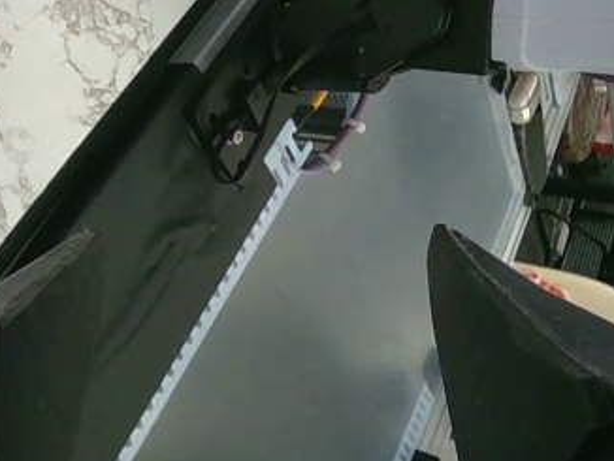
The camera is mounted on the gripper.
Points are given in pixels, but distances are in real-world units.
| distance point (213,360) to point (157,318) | 0.067 metres |
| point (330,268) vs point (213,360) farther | Point (330,268) |
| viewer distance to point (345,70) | 0.419 metres |
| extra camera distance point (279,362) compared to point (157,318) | 0.117 metres |
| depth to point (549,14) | 0.354 metres |
